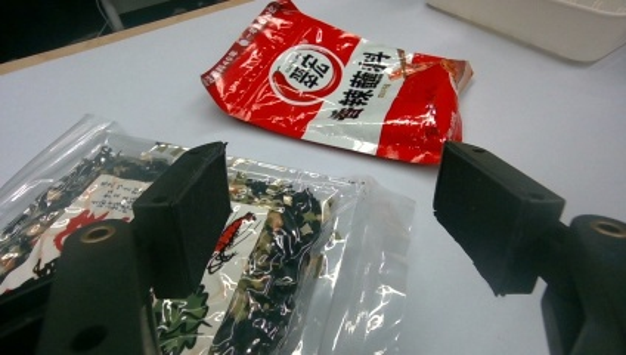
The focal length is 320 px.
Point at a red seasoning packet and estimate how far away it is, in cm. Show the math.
Position in the image: (331, 89)
Opposite edges: (231, 48), (461, 127)
Apparent size = √((461 - 231)² + (127 - 48)²) = 243 px
Real size ≈ 20.8 cm
Depth = focal length × real size / apparent size = 320 × 20.8 / 243 = 27.4 cm
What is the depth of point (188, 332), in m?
0.144
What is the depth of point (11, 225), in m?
0.186
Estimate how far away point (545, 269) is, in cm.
7.4
